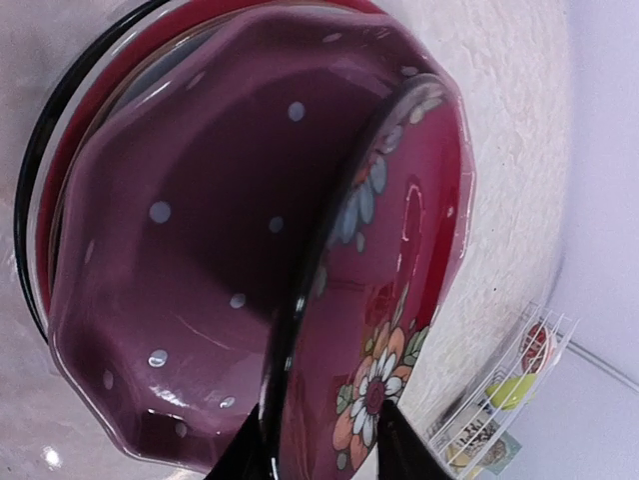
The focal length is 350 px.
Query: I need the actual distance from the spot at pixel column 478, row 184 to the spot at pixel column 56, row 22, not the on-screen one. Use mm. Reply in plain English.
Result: From the spot at pixel column 478, row 184 to the spot at pixel column 56, row 22 it is 320 millimetres.
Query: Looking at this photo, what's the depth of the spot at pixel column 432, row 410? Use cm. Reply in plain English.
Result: From the viewpoint of this photo, the spot at pixel column 432, row 410 is 52.5 centimetres away.
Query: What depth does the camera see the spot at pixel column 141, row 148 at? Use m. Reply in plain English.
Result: The camera sees the spot at pixel column 141, row 148 at a depth of 0.085 metres.
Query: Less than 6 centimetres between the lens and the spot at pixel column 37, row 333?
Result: No.
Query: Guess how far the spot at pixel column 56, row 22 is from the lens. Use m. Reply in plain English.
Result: In camera coordinates, the spot at pixel column 56, row 22 has a depth of 0.083 metres.
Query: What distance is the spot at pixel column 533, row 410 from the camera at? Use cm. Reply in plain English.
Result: The spot at pixel column 533, row 410 sits 80.6 centimetres from the camera.
